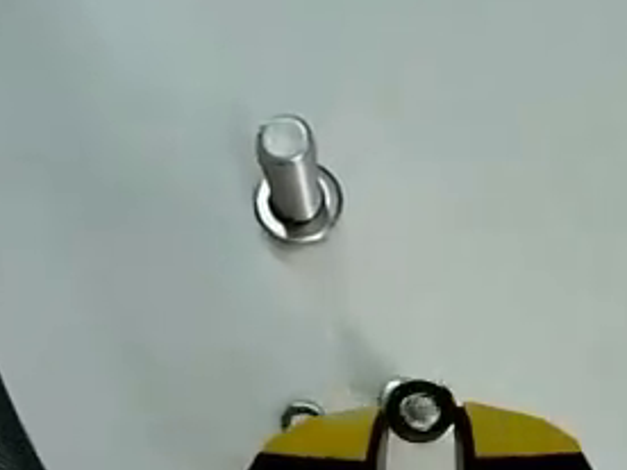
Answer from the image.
Pixel (464, 187) is at a depth of 21.5 cm.
The distance from the camera to pixel (312, 355) is 19.5 cm.
The Euclidean distance from pixel (391, 309) to pixel (285, 57) measures 14.3 cm.
Pixel (312, 355) and pixel (464, 187) are 10.3 cm apart.
